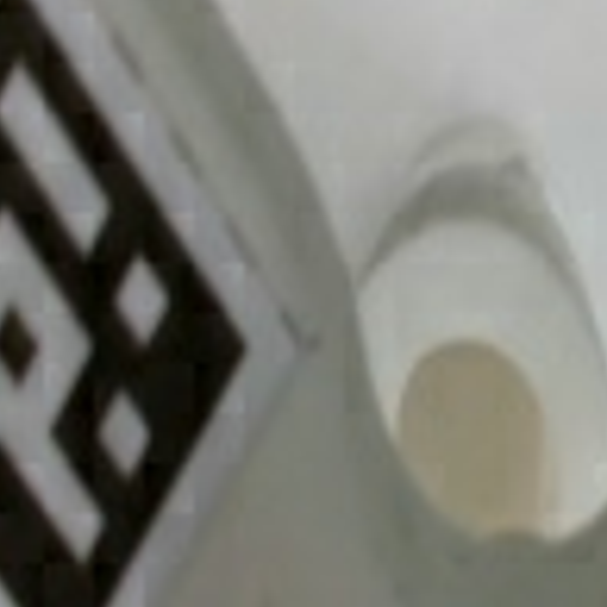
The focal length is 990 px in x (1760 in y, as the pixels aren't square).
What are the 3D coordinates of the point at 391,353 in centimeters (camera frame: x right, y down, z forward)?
(1.1, 0.4, 12.5)

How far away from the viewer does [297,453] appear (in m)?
0.066

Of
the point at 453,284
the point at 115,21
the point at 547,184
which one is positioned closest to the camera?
the point at 115,21

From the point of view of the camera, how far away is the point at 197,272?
0.210 ft

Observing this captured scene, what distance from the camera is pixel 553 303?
4.77 inches

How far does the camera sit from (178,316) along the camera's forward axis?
0.065 m

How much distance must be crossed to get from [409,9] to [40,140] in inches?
6.22

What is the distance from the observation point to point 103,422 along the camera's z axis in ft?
0.219

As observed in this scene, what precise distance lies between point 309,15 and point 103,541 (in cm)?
15.7

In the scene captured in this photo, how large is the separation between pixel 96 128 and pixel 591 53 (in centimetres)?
16.3

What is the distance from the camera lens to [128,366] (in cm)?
6.6

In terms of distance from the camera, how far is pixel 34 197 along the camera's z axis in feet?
0.212

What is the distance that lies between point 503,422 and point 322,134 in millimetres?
101

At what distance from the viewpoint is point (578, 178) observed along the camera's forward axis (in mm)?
210

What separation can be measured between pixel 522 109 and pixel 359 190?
3.7 centimetres

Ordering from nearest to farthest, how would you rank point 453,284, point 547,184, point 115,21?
point 115,21
point 453,284
point 547,184

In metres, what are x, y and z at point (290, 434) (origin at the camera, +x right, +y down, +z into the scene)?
(-0.001, 0.005, 0.065)

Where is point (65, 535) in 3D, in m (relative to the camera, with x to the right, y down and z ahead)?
(-0.016, 0.009, 0.069)

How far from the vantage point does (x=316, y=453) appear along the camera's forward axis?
66mm

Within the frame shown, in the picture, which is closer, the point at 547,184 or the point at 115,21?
the point at 115,21

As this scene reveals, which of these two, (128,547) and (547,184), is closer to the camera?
(128,547)
